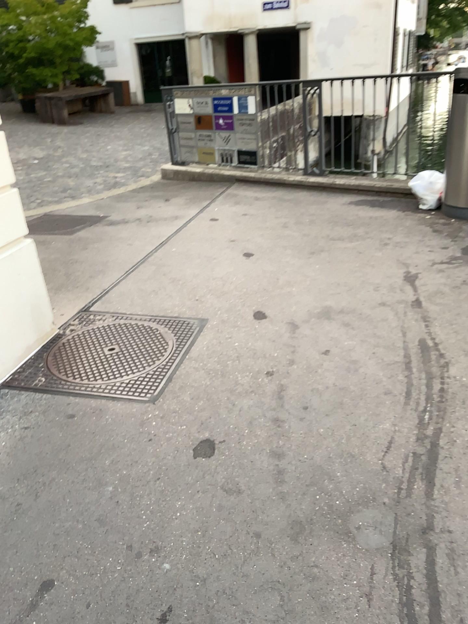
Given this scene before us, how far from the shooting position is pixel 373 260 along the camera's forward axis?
371 centimetres

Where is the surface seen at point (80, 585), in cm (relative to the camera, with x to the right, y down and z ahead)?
(-45, 81, 154)

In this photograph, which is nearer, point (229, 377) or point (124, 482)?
point (124, 482)

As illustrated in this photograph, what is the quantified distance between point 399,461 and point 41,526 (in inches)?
49.9

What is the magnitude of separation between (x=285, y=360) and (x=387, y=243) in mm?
1849

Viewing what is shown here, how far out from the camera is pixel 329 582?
150 cm

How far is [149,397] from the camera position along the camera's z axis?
7.84ft

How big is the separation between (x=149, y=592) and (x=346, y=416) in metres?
1.03

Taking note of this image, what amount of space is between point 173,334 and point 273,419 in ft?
3.13

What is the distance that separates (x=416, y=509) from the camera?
5.57ft

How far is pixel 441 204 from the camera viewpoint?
4637 millimetres

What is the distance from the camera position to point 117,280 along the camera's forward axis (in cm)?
371

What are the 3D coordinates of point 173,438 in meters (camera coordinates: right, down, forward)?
(-0.25, 0.52, 2.11)

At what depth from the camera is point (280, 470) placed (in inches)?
75.2

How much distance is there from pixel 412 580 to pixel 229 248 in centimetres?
300

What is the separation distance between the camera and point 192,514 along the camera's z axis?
5.75 feet

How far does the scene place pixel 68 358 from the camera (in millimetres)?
2752

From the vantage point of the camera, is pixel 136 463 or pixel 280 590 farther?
pixel 136 463

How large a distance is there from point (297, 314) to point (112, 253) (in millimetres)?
1882

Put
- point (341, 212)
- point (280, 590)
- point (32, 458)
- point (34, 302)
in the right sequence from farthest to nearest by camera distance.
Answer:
1. point (341, 212)
2. point (34, 302)
3. point (32, 458)
4. point (280, 590)

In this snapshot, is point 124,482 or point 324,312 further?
point 324,312

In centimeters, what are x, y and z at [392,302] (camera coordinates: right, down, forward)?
(93, -5, 309)

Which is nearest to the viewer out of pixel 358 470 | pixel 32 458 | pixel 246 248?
pixel 358 470
